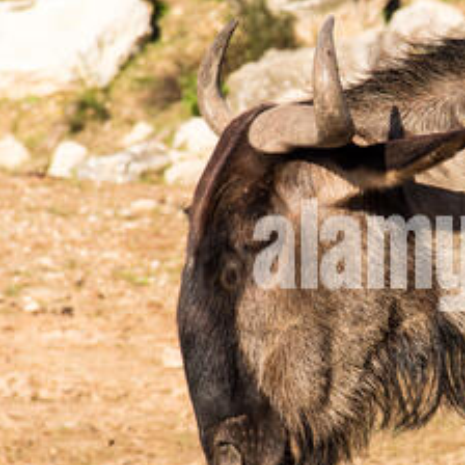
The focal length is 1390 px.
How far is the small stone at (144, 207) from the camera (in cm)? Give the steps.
Edge pixels: (129, 208), (160, 204)
True size: about 30.2 cm
Apparent size = sqrt((160 - 129)^2 + (208 - 204)^2) = 31 px
Distance from the camera = focal length * true size / apparent size = 1390 * 30.2 / 31 = 1354.1 cm
